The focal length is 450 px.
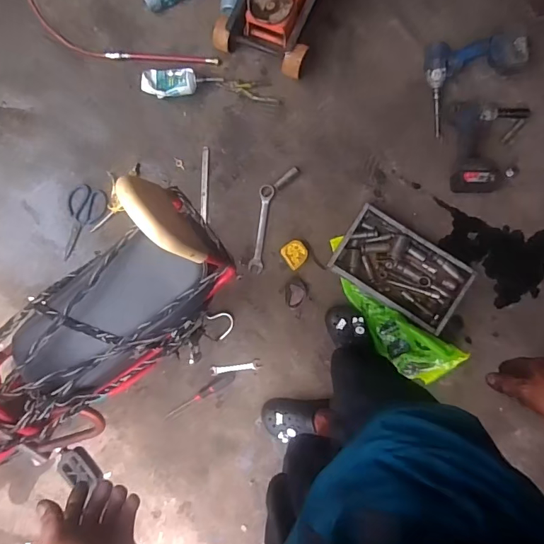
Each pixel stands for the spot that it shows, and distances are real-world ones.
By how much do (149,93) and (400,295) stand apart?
2.980 ft

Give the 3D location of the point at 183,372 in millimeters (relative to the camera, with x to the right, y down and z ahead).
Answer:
(-254, 287, 1281)

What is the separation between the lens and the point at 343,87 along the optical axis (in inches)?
49.93

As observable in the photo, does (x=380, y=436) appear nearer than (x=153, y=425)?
Yes

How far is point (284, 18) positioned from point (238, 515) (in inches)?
53.42

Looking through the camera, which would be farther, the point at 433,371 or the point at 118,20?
the point at 118,20

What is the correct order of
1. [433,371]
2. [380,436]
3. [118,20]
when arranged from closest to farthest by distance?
[380,436] → [433,371] → [118,20]

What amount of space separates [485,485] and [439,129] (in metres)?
1.035

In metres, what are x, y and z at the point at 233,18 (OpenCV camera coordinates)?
(-0.107, -0.703, 1.208)

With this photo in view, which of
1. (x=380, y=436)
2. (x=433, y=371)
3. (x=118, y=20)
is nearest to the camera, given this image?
(x=380, y=436)

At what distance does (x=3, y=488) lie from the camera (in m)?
1.324

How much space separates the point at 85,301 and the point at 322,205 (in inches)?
31.03

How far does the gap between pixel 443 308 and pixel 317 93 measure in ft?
2.236

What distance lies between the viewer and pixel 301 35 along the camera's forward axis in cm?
119.0

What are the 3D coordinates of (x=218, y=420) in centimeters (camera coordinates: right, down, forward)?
(-15.2, 42.1, 127.9)

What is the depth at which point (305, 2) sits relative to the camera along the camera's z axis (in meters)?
1.160

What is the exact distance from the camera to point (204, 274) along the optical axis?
2.070 feet

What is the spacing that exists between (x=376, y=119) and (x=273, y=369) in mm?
773

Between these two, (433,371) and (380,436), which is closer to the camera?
(380,436)

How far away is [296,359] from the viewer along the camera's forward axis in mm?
1262

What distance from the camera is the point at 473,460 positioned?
45.5cm

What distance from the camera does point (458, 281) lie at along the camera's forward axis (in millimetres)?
1200

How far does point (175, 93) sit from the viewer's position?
4.115ft
